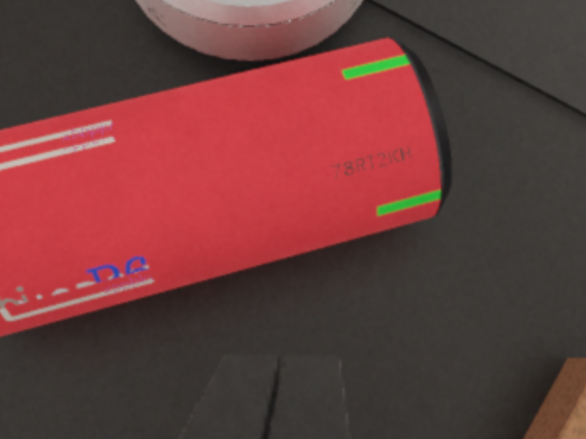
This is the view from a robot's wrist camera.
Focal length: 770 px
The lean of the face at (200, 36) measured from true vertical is 0°.
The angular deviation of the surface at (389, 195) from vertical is 39°.
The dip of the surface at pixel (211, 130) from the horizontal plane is 12°.
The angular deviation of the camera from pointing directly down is 11°.
